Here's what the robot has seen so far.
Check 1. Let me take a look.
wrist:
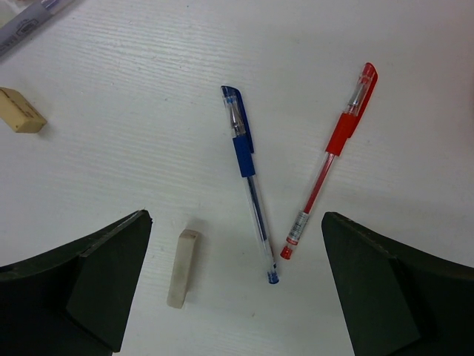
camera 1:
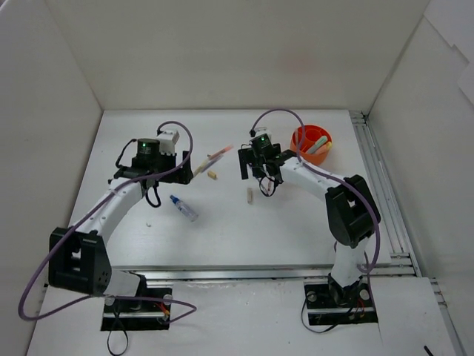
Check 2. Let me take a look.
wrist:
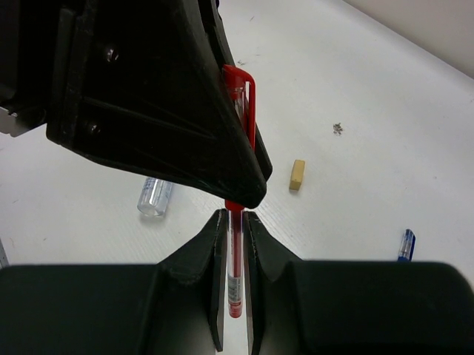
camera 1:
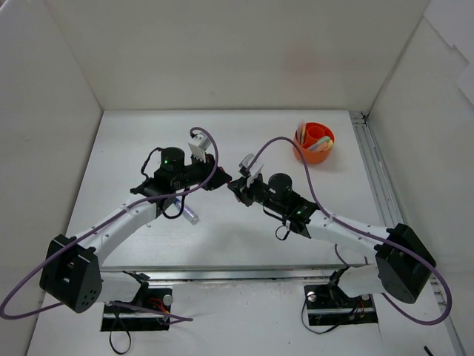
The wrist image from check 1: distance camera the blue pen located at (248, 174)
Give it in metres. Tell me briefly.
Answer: Its depth is about 0.208 metres.
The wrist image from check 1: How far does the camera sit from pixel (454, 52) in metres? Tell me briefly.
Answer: Somewhere near 0.199 metres.
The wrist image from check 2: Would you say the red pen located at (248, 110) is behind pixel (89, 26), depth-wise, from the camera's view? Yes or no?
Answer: Yes
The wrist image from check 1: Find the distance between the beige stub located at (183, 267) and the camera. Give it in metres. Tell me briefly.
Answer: Depth: 0.207 metres.
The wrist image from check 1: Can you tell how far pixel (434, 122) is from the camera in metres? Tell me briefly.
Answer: Roughly 0.205 metres from the viewpoint.
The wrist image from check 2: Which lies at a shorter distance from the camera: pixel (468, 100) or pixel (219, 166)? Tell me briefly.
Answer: That's pixel (219, 166).
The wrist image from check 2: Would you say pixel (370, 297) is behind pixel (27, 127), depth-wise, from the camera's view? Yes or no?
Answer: No
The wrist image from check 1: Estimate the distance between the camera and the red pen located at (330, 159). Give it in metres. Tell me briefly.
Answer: 0.208 metres from the camera.
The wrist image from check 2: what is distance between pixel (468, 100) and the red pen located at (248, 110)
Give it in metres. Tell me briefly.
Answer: Looks like 0.486 metres.
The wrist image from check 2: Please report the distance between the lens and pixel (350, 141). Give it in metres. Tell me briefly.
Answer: The camera is 0.407 metres from pixel (350, 141).
